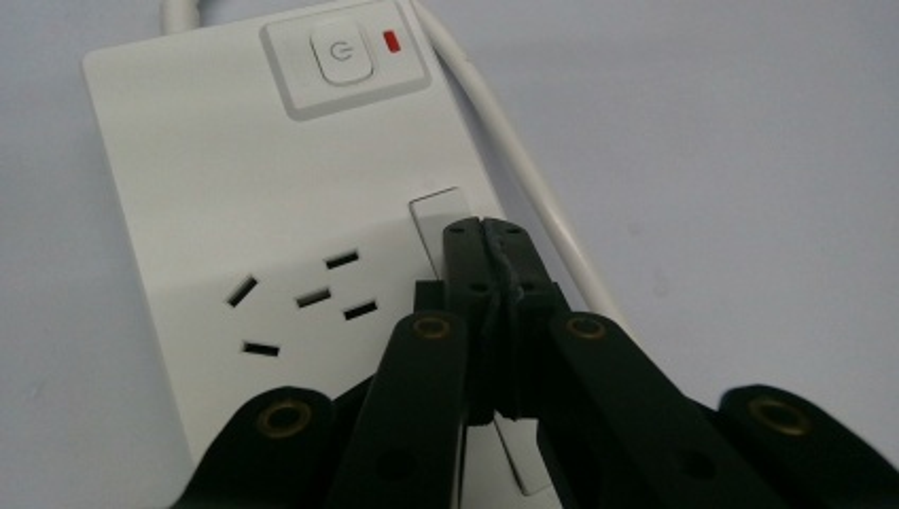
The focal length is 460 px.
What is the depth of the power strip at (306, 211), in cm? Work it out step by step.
True size ≈ 8.3 cm
Edge pixels: (139, 258), (480, 163)
Size in the image = √((480 − 139)² + (258 − 163)²) = 354 px
Distance = focal length × true size ÷ size in the image = 460 × 8.3 ÷ 354 = 10.8 cm
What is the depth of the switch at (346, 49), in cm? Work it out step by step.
True size ≈ 1.2 cm
Edge pixels: (319, 59), (363, 43)
Size in the image = √((363 − 319)² + (59 − 43)²) = 47 px
Distance = focal length × true size ÷ size in the image = 460 × 1.2 ÷ 47 = 11.7 cm
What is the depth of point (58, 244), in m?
0.12
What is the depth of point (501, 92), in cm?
15.4
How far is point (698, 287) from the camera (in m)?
0.15
